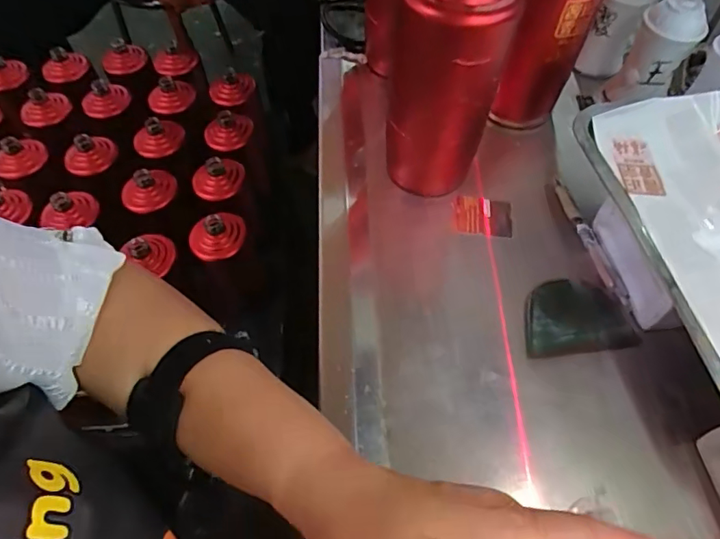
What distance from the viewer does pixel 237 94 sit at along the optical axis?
2.762 ft

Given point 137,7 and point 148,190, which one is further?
point 137,7

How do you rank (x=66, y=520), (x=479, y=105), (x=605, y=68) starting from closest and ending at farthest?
(x=66, y=520), (x=479, y=105), (x=605, y=68)

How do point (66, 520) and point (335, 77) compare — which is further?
point (335, 77)

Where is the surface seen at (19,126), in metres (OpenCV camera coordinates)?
(-0.550, -0.230, 0.812)

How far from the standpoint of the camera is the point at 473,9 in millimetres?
318

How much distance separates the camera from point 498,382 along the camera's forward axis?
1.151 feet

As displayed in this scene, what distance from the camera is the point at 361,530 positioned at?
7.78 inches

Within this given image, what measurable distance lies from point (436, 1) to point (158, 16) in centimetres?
101.0

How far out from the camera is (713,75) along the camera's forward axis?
451 millimetres

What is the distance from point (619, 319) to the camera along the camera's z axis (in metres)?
0.376

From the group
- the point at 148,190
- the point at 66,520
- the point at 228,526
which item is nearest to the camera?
the point at 66,520

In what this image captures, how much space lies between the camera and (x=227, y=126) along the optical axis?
78.6 cm

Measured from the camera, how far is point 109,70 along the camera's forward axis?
861 mm

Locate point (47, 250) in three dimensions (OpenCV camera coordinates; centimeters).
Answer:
(-17.3, -1.0, 27.9)

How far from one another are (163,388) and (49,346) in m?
0.061

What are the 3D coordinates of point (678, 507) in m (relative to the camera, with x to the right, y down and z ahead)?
(0.201, 0.151, 0.318)

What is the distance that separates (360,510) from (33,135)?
853 millimetres

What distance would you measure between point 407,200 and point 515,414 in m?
0.206

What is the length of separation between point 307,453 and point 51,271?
0.167 m

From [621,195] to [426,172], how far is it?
154 mm

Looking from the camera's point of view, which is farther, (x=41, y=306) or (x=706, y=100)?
(x=706, y=100)

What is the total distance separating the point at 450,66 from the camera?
334 mm
